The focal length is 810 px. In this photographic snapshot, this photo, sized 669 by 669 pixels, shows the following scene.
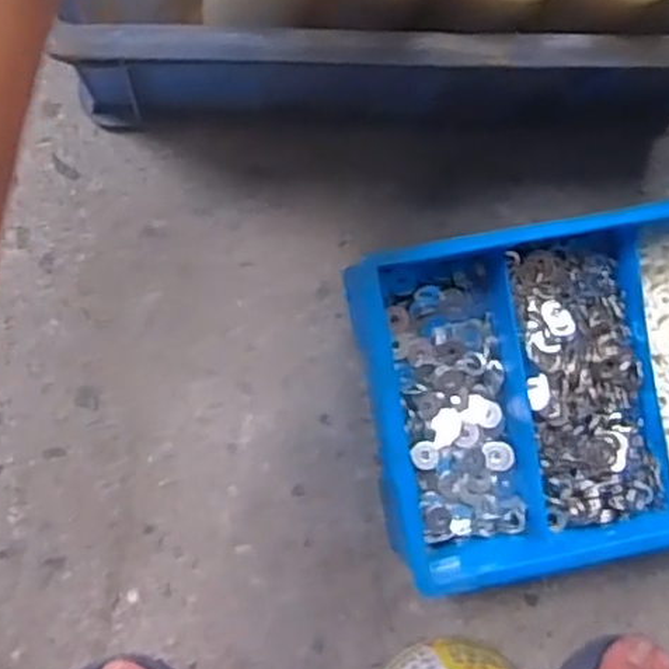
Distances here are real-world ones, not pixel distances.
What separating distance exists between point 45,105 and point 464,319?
29.3 centimetres

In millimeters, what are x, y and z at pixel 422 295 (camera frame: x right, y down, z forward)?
(54, -24, 509)

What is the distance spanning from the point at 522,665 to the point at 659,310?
25.6 cm

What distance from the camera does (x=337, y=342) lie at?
20.78 inches

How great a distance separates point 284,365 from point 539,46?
239 millimetres

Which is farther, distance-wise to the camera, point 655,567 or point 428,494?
point 655,567

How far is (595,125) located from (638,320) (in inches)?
5.12

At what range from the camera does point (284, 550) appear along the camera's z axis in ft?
1.757

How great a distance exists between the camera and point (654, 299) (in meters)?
0.526

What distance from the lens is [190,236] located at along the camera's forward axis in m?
0.513

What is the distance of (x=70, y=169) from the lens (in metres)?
0.508

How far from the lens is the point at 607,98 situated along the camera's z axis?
0.528m

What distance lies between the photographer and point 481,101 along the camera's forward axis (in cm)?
52.2

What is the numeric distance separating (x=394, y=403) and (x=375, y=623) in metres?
0.174

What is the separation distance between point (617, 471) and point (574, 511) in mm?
36

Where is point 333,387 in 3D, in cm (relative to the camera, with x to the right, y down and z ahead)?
(-0.1, 3.5, 52.9)

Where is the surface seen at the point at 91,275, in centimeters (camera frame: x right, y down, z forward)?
(-15.5, -3.7, 51.6)

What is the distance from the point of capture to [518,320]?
0.507 meters

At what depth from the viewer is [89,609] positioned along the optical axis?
1.689 ft
